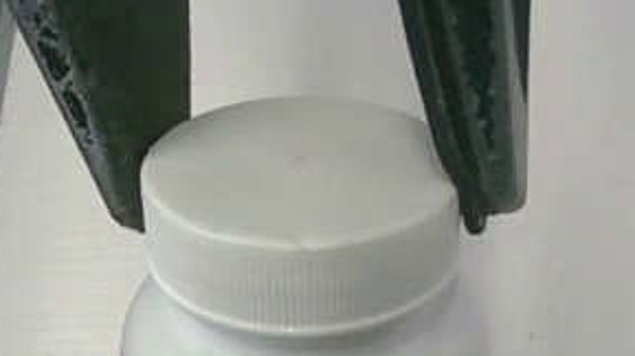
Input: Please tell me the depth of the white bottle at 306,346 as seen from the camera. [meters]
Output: Around 0.096 meters
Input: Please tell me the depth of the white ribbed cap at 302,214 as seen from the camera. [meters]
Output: Around 0.095 meters
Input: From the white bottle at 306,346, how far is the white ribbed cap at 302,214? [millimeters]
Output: Around 15 millimeters
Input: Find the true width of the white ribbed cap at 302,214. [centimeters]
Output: Around 3.6 centimeters
